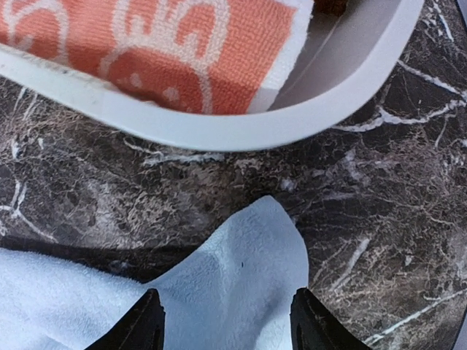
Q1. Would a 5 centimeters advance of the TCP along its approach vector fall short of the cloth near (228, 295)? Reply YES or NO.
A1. NO.

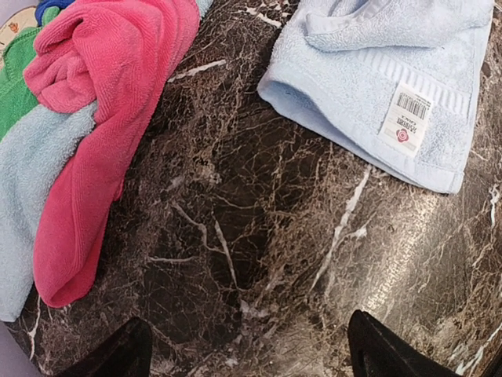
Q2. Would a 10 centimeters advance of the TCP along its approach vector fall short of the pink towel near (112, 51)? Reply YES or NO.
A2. NO.

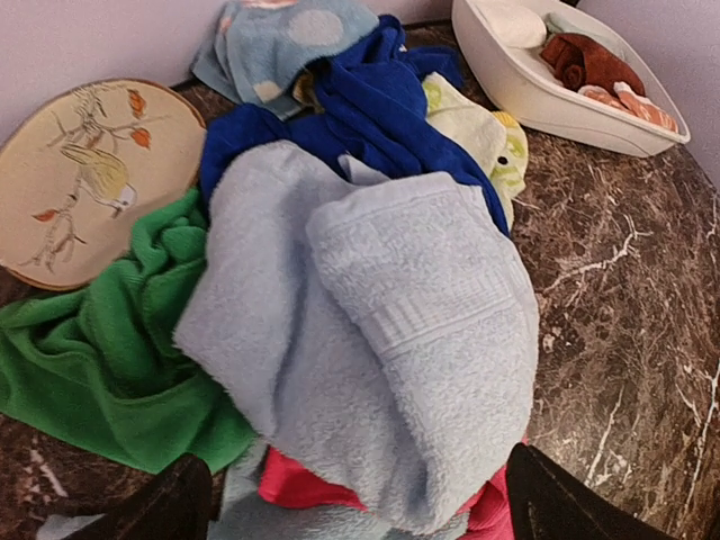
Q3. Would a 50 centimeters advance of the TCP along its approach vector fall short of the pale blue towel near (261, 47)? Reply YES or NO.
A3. NO.

